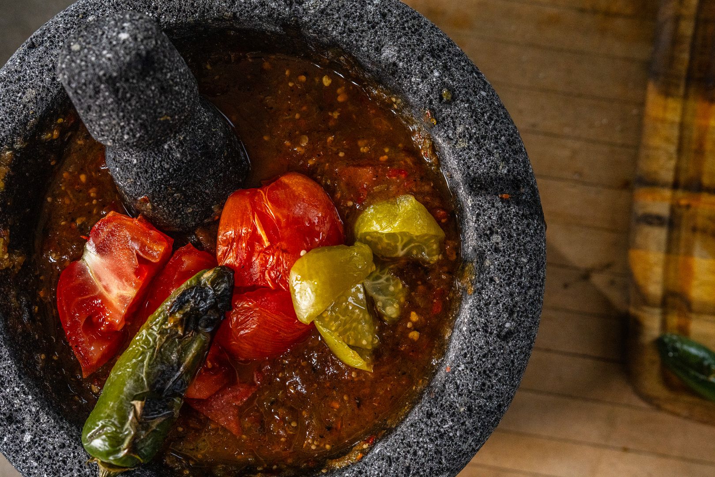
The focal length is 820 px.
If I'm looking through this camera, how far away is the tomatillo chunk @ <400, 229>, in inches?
Seen from the camera, the tomatillo chunk @ <400, 229> lies at a depth of 13 inches.

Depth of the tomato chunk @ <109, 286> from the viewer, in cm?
The camera sees the tomato chunk @ <109, 286> at a depth of 32 centimeters.

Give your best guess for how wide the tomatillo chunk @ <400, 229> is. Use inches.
To grasp the tomatillo chunk @ <400, 229>, the gripper must open about 1 inch.

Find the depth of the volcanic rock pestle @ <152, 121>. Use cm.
The depth of the volcanic rock pestle @ <152, 121> is 28 centimeters.

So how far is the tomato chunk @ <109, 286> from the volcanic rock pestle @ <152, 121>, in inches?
A straight line from the tomato chunk @ <109, 286> to the volcanic rock pestle @ <152, 121> would be 3 inches long.

